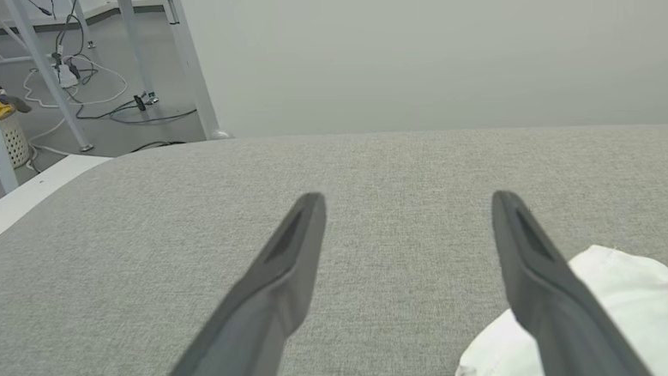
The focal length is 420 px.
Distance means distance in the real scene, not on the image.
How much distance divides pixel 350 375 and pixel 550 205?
18.0 centimetres

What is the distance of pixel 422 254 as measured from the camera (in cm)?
25.8

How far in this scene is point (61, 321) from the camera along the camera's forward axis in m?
0.27

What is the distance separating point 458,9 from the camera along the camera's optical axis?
0.55 m

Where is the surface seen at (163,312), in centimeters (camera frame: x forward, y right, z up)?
(25.6, -9.8, -7.2)

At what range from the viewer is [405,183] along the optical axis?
326 mm

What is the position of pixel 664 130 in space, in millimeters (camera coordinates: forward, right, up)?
(365, 324, 56)

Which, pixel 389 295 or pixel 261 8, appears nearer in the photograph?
pixel 389 295

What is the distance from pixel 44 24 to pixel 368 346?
280.6cm

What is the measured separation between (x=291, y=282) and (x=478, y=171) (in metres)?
0.28

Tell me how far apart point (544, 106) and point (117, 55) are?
2.12m

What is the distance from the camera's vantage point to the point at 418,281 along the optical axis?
241 millimetres

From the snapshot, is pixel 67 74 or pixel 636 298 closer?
pixel 636 298

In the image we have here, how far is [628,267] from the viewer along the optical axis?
211 millimetres

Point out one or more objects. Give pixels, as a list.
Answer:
- white sleeve [632, 328]

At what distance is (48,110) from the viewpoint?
1616mm

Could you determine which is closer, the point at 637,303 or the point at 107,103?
the point at 637,303

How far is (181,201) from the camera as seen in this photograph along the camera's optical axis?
1.166 feet
